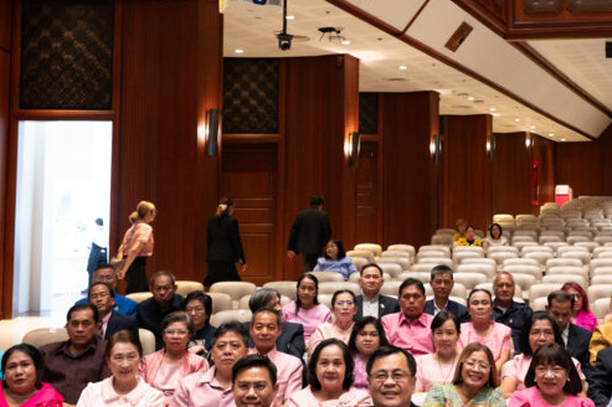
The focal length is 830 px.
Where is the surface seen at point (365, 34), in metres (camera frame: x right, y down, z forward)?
(0.75, -2.13, 10.38)

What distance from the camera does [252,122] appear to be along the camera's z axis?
12394 millimetres

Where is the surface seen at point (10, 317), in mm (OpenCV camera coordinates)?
(-3004, 1154, 8939)

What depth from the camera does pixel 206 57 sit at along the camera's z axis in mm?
8847

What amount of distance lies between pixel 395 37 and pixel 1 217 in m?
5.04

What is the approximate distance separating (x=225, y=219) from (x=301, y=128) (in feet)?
12.5

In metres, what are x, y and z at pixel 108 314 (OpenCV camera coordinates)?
(-1.31, 0.74, 5.80)

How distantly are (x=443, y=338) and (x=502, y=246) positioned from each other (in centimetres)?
676

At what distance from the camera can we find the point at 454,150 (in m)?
19.3

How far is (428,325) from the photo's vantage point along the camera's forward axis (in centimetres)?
587

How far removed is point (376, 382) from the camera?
323 centimetres

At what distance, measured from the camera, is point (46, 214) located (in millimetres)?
9158

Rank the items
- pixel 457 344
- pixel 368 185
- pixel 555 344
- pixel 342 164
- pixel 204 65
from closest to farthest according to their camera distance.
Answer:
pixel 555 344 < pixel 457 344 < pixel 204 65 < pixel 342 164 < pixel 368 185

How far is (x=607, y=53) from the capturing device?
12952 mm

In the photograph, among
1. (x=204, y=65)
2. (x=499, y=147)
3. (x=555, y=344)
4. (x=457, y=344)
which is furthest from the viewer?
(x=499, y=147)

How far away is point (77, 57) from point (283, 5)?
233cm

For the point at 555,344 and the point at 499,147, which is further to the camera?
the point at 499,147

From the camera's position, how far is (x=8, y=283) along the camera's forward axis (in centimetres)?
889

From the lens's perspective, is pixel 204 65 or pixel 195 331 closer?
pixel 195 331

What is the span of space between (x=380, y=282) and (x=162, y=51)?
377 cm

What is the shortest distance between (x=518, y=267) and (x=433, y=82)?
612 cm

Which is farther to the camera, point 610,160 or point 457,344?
point 610,160

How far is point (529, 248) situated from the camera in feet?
35.1
